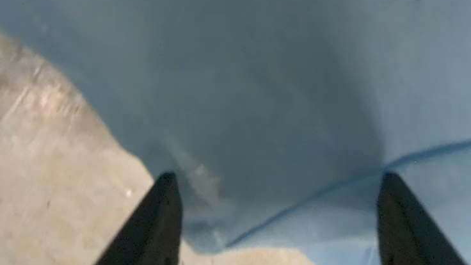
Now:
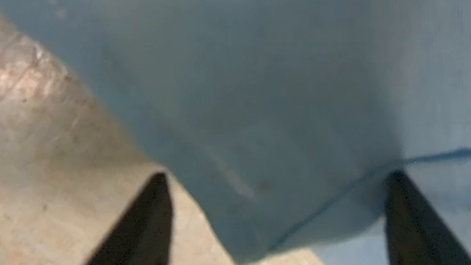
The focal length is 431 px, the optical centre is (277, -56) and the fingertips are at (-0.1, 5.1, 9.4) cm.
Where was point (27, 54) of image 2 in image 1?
[26, 71]
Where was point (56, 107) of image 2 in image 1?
[53, 115]
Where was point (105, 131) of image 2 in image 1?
[95, 134]
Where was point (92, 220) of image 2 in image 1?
[89, 213]
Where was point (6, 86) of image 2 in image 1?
[10, 100]
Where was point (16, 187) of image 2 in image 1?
[23, 187]
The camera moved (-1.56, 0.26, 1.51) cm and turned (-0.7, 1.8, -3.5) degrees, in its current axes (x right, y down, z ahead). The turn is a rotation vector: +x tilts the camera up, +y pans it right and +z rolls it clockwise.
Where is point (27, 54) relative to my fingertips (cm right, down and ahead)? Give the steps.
Same point in image 1: (26, 71)
Lens distortion: small
With the camera's turn undone = (26, 71) rotated by (0.7, -1.8, 3.5) degrees = (1, 52)
Parallax in x = 1 - 27 = -26 px
Pixels from centre = 1 - 277 = -276 px
Depth = (focal length · move right - pixels from centre · move ahead) / parallax = (431 · (-1.56) - (-276) · 1.51) / (-26) = (-672.36 - (-416.76)) / (-26) = -255.6 / (-26) = 9.8 cm
Right of the camera ≈ -5.7 cm
Down from the camera ≈ 2.3 cm
From the fingertips = (right, down, depth) - fingertips = (-5.7, 2.3, 9.8) - (-0.1, 5.1, 9.4) = (-5.6, -2.8, 0.4) cm
If I closed now, would that point be between the fingertips? no
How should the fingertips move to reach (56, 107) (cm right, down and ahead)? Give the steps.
Same point in image 1: (53, 115)
Lens distortion: small
With the camera's turn undone = (53, 115) rotated by (0.7, -1.8, 3.5) degrees = (27, 97)
Parallax in x = 27 - 56 = -29 px
Pixels from centre = 27 - 277 = -250 px
Depth = (focal length · move right - pixels from centre · move ahead) / parallax = (431 · (-1.56) - (-250) · 1.51) / (-29) = (-672.36 - (-377.5)) / (-29) = -294.86 / (-29) = 10.2 cm
Right of the camera ≈ -5.3 cm
Down from the camera ≈ 3.5 cm
From the fingertips = (right, down, depth) - fingertips = (-5.3, 3.5, 10.2) - (-0.1, 5.1, 9.4) = (-5.2, -1.6, 0.8) cm
If I closed now, would that point be between the fingertips? no
